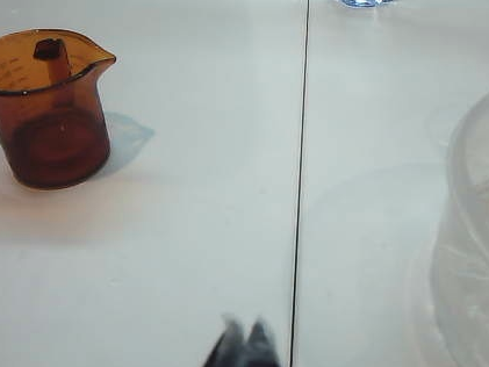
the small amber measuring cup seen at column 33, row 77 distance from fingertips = 22.3 cm
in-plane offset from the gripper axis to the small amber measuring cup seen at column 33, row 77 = 12.9 cm to the left, 3.8 cm down
